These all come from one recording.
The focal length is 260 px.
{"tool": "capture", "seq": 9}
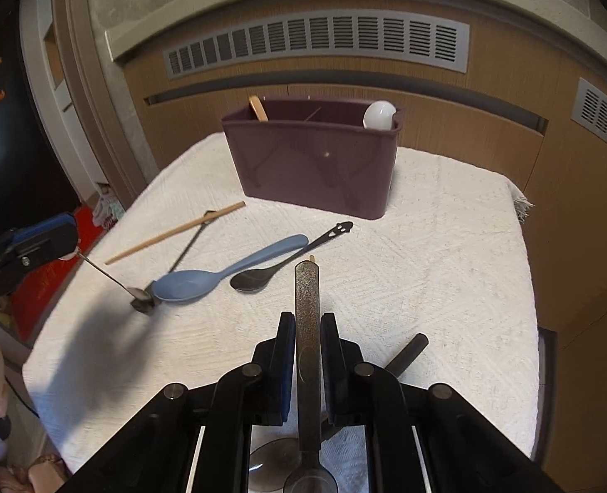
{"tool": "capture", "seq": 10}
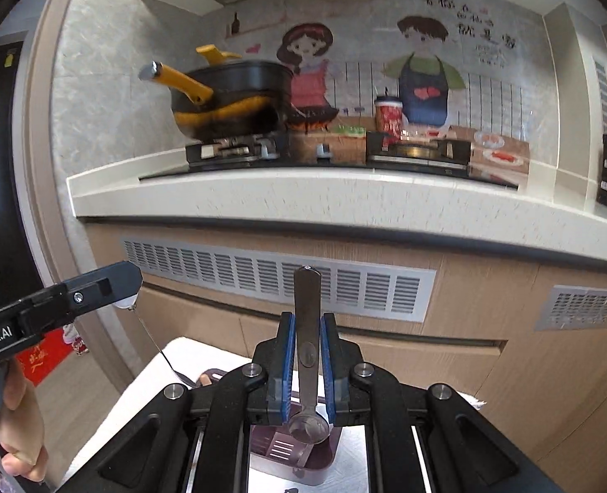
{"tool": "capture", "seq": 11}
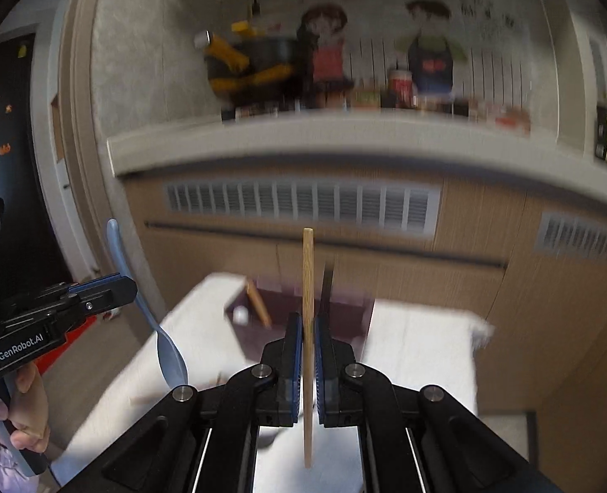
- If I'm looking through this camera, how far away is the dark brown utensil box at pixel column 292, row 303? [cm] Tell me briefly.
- Maybe 36.7 centimetres.
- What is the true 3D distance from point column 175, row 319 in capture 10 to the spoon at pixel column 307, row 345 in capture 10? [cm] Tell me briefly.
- Just about 48.2 centimetres.
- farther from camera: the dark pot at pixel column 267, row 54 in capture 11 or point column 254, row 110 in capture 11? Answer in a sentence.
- Point column 254, row 110 in capture 11 lies farther out.
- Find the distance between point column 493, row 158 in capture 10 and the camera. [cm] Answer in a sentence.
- Its depth is about 61.7 centimetres.
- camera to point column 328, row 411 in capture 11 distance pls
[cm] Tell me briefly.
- About 6.6 centimetres.
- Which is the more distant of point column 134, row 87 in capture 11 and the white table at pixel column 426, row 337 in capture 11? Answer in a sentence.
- Point column 134, row 87 in capture 11 is more distant.
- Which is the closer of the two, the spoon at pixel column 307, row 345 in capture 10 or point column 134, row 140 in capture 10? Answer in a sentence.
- The spoon at pixel column 307, row 345 in capture 10 is closest.
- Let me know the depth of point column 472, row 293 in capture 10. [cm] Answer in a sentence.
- The camera is 27.1 centimetres from point column 472, row 293 in capture 10.
